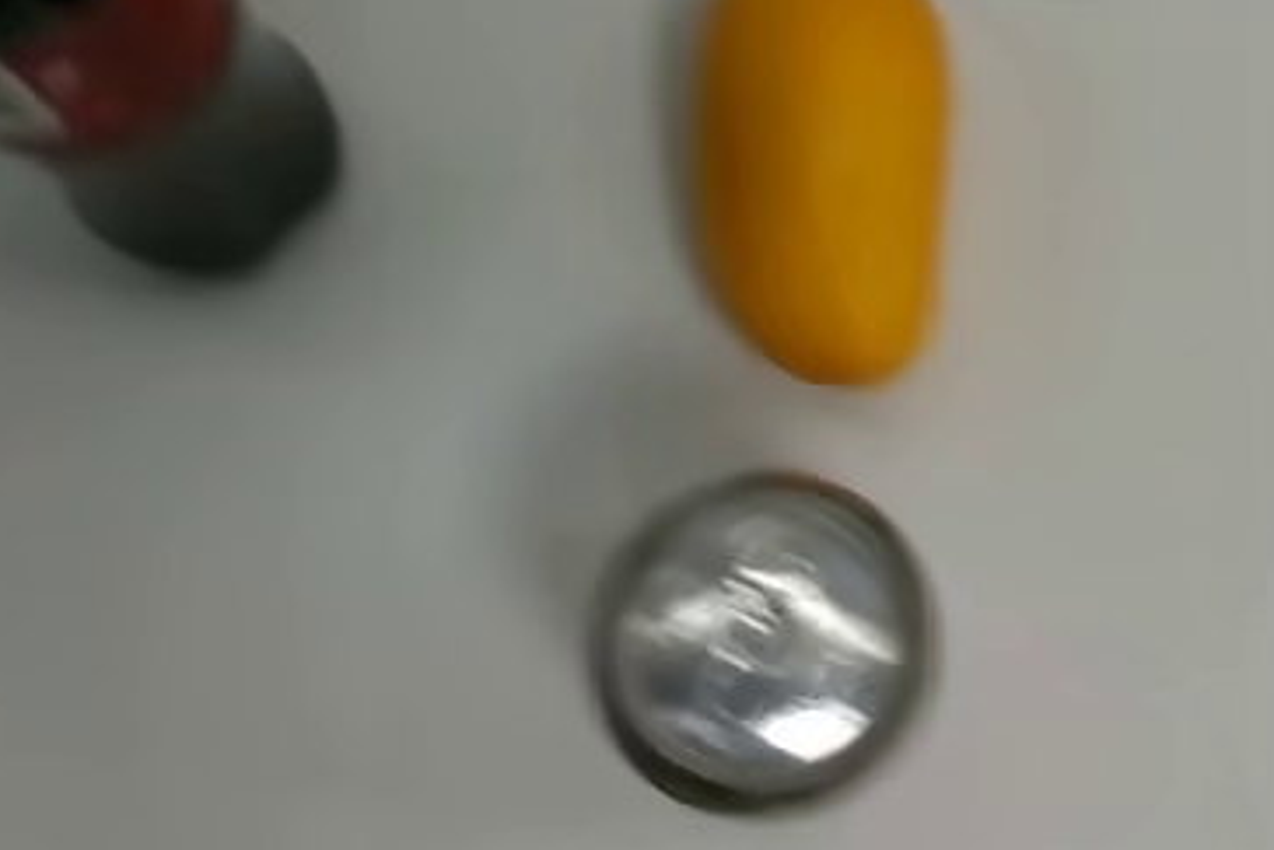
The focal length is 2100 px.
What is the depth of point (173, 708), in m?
0.473
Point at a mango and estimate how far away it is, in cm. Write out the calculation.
Position in the image: (820, 134)
Edges: (691, 143), (950, 143)
Apparent span = 950 - 691 = 259 px
Real span ≈ 6.2 cm
Depth = focal length * real span / apparent span = 2100 * 6.2 / 259 = 50.3 cm
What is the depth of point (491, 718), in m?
0.471
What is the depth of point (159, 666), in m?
0.476
